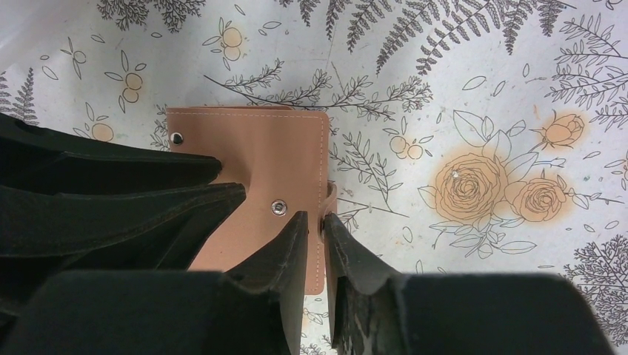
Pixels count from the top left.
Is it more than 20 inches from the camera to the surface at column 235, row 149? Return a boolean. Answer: false
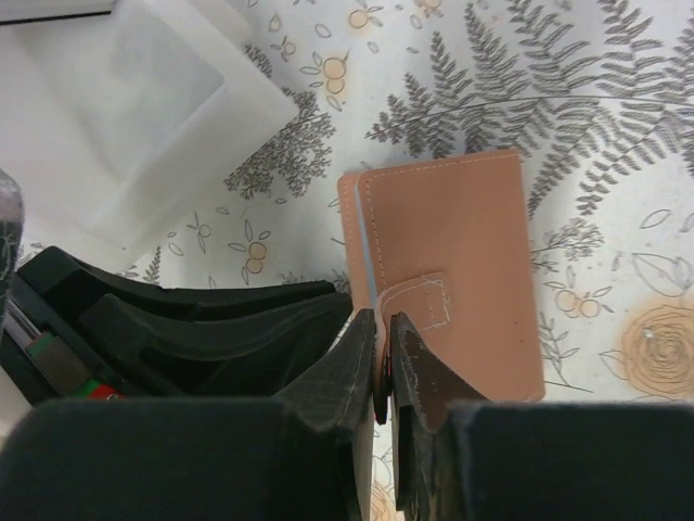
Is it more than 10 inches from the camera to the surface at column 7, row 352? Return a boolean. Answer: false
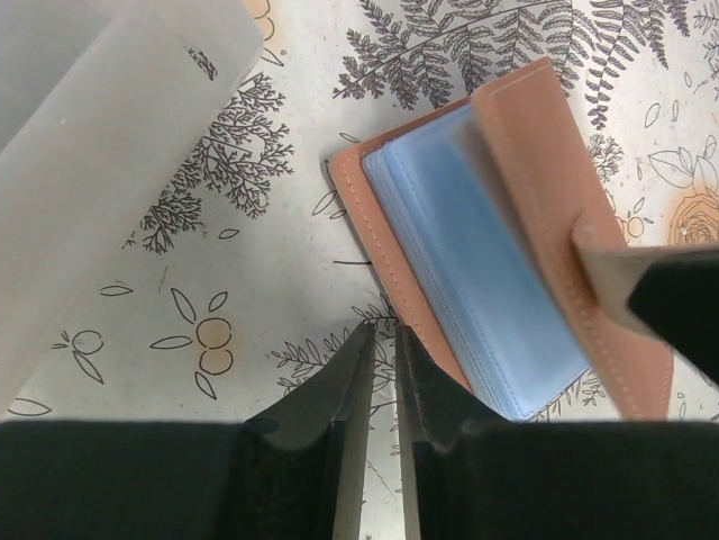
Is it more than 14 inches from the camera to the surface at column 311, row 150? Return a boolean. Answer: false
